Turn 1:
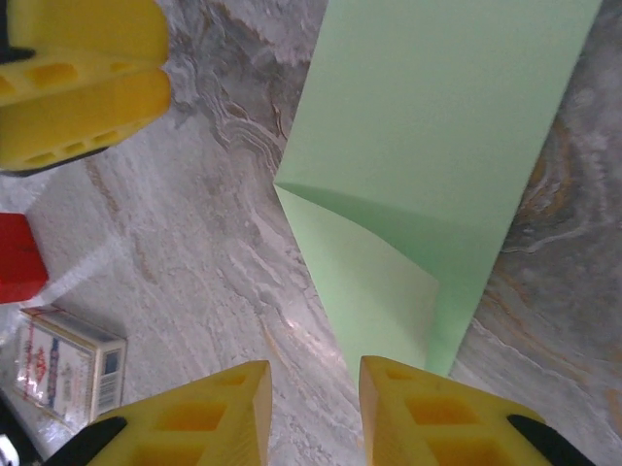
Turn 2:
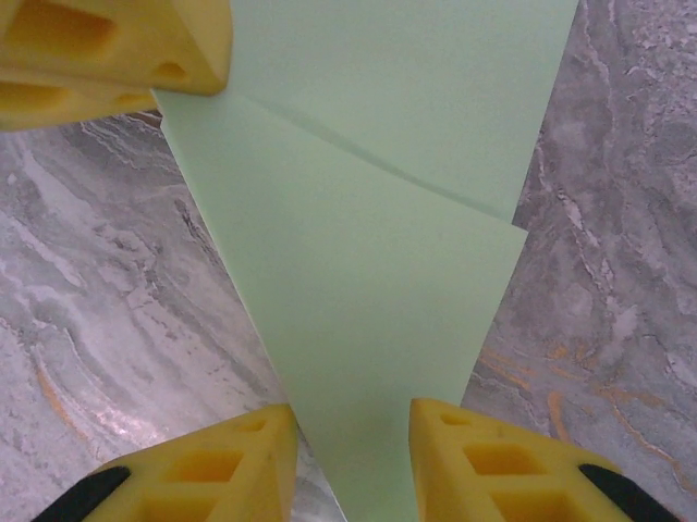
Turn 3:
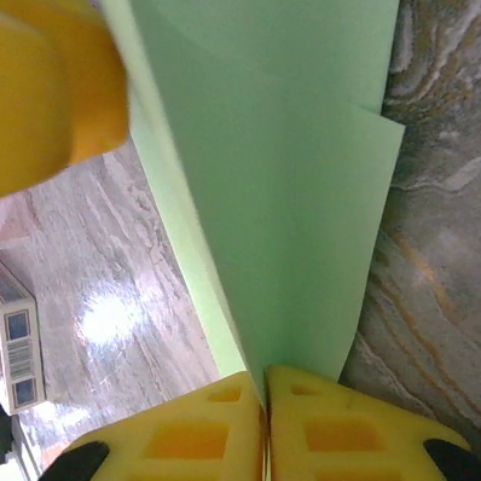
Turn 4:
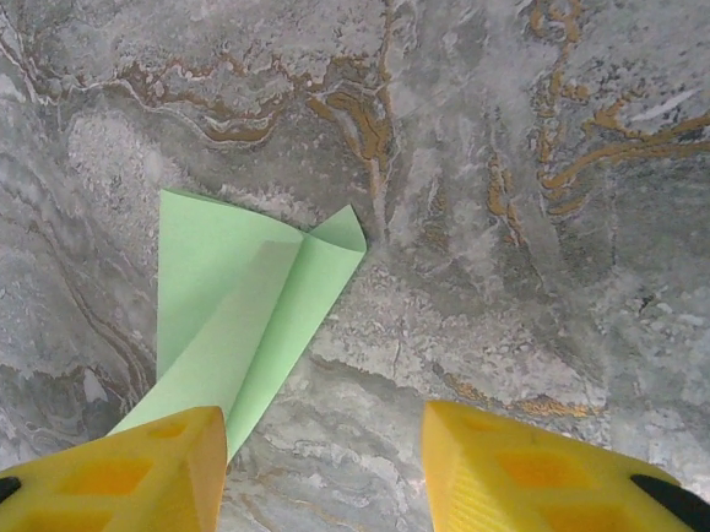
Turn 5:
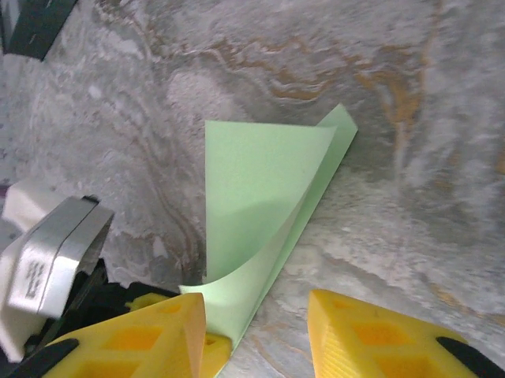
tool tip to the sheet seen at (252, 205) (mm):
77
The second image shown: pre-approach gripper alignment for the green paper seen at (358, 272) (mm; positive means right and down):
(1, -24)
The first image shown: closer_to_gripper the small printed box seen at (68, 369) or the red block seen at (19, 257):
small printed box
